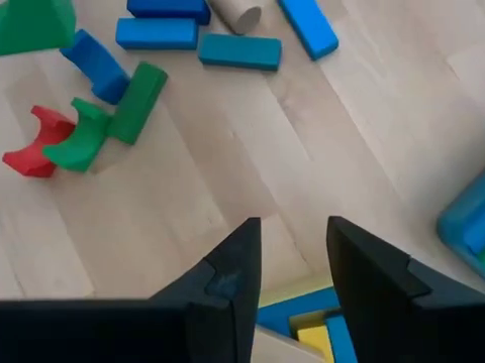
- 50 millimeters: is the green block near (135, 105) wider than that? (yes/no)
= no
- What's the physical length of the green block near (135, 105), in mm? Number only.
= 75
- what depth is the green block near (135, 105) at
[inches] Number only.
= 11.8
